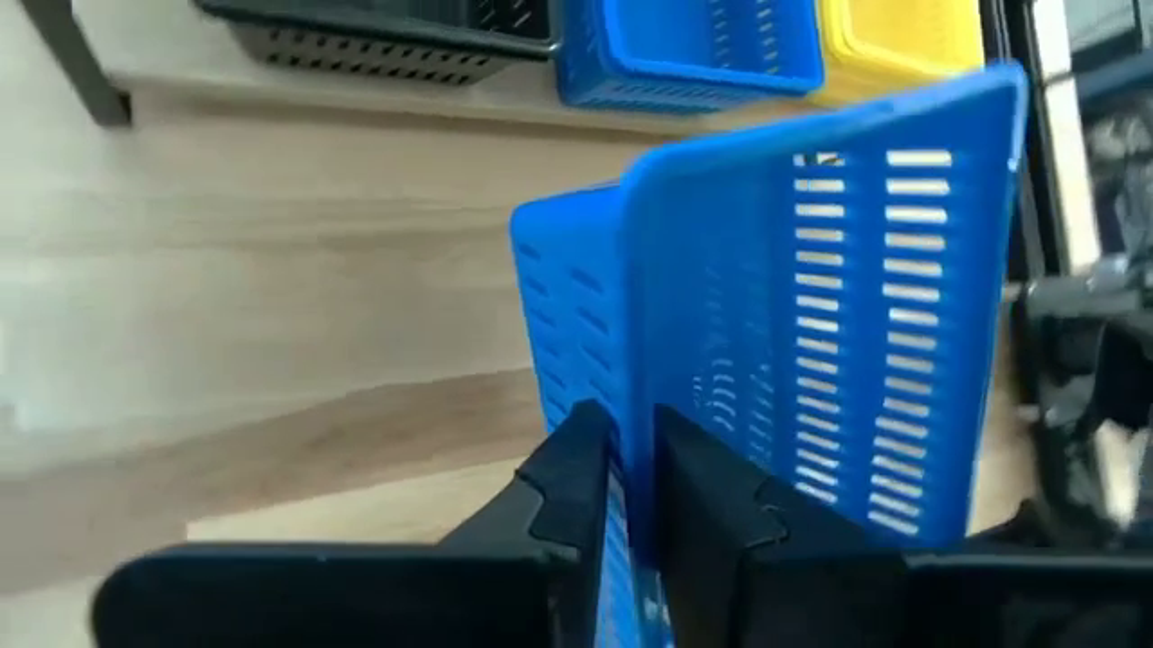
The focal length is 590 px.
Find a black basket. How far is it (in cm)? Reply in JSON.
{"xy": [442, 42], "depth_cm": 19.5}
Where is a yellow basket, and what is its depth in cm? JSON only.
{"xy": [930, 35], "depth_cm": 31.9}
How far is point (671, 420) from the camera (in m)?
0.10
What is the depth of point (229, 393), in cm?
24.1
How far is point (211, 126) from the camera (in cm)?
24.5
